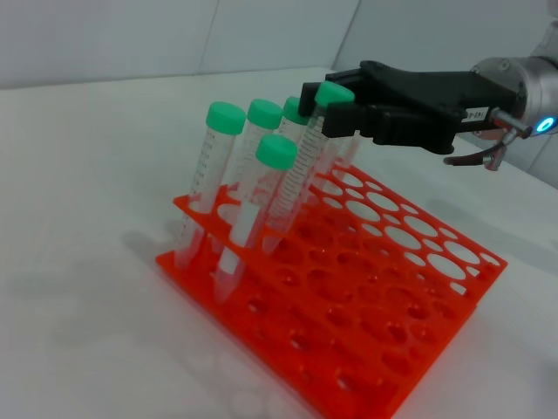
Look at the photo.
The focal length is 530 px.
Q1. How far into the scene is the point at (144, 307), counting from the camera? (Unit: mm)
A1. 317 mm

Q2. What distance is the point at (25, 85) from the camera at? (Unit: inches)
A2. 19.7 in

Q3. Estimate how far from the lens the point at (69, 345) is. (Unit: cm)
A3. 27.6 cm

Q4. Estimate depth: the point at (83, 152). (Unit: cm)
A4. 43.7 cm

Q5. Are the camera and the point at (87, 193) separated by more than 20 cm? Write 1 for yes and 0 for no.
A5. 1

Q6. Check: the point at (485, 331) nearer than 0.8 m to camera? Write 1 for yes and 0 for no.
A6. 1

